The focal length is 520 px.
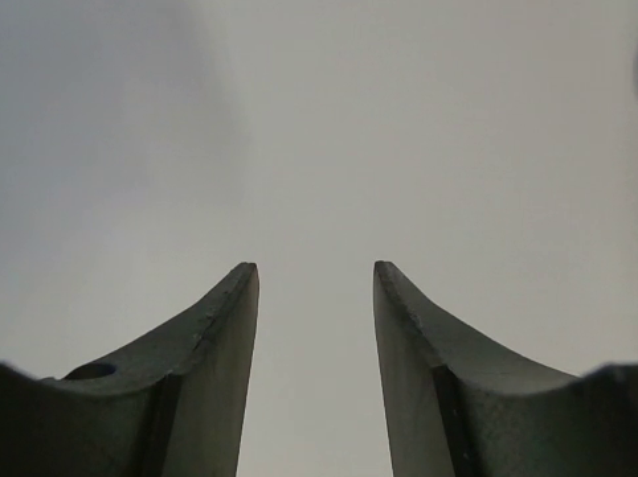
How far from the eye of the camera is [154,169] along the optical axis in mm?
243

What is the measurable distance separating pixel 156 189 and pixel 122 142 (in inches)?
1.06

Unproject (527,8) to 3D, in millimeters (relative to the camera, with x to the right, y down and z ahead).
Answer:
(119, -132, 290)

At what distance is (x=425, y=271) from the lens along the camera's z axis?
32.4 cm

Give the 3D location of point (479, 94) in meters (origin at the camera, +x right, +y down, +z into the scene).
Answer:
(0.092, -0.084, 0.296)

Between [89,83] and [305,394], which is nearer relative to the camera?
[89,83]

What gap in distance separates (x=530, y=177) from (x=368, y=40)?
144 mm

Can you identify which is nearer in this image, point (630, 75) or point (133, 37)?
point (133, 37)

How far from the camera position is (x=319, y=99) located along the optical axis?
0.858 ft

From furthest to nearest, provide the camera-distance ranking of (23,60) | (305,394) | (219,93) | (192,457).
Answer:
(305,394) > (219,93) > (23,60) > (192,457)

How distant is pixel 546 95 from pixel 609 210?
11.1cm

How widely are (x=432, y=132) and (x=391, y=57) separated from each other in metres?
0.050

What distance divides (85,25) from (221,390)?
0.599ft

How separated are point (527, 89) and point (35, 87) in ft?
0.863

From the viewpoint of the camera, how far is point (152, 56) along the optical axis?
8.94 inches

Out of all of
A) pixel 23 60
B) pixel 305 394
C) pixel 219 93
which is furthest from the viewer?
pixel 305 394

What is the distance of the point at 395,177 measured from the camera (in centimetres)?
29.3

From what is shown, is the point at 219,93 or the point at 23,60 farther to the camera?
the point at 219,93

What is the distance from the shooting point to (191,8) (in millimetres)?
226

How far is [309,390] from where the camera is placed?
1.051ft

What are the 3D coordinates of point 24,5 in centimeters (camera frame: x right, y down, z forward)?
(-11.9, -9.4, 20.3)

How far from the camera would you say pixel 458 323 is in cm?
10.1

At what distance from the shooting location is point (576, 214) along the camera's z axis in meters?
0.358
